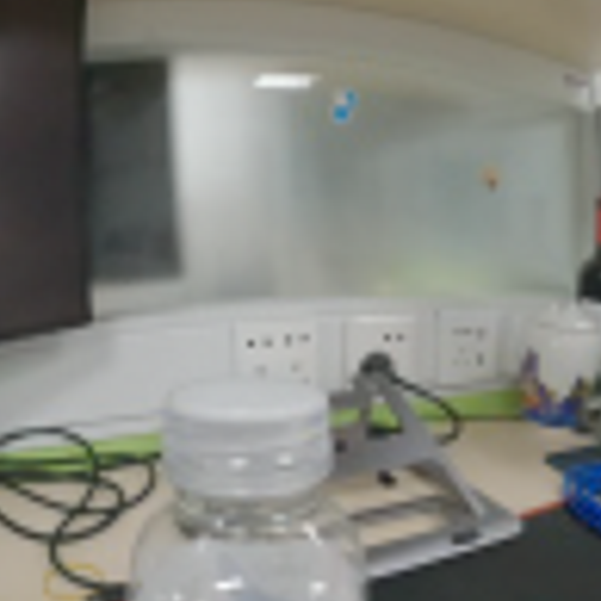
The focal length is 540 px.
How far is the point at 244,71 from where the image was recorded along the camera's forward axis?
1.706ft

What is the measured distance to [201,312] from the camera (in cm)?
51.1

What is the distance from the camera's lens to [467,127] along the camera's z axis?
0.612m

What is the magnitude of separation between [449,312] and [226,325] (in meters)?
0.249

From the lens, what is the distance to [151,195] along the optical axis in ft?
1.676

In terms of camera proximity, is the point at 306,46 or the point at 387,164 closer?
the point at 306,46

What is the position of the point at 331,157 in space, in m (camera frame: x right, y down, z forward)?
(0.035, -0.154, 0.565)

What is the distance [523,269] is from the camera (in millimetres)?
671

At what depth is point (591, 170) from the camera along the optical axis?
2.202ft

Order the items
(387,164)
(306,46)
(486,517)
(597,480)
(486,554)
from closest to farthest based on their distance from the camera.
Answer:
(486,554) → (486,517) → (597,480) → (306,46) → (387,164)

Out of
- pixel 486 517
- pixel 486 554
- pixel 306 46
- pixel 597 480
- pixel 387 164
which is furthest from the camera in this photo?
pixel 387 164

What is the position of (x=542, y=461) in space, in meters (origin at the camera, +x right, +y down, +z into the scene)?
(0.255, 0.151, 0.506)

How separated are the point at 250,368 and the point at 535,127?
19.27 inches

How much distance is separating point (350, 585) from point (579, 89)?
30.06 inches

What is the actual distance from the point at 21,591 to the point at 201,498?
0.303 m

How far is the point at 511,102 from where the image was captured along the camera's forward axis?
0.626m

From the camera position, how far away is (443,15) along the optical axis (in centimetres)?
52.1

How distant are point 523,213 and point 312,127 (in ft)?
0.971

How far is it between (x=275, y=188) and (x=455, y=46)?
292 mm

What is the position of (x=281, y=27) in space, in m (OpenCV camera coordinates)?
(-0.011, -0.294, 0.518)

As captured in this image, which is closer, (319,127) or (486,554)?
(486,554)

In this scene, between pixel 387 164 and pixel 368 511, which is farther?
pixel 387 164

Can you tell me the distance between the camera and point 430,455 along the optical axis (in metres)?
0.436
